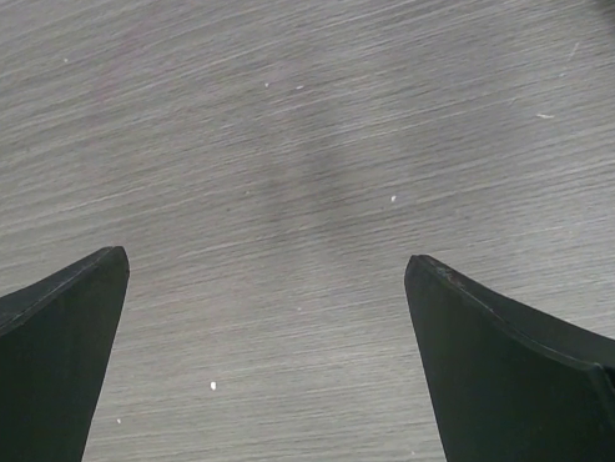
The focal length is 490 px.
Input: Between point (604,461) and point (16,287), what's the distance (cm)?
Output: 39 cm
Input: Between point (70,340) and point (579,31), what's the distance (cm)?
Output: 30 cm
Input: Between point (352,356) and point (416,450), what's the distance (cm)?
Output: 7 cm
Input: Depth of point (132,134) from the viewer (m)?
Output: 0.33 m
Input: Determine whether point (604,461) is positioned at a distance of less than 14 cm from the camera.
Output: Yes
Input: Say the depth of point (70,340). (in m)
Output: 0.11 m
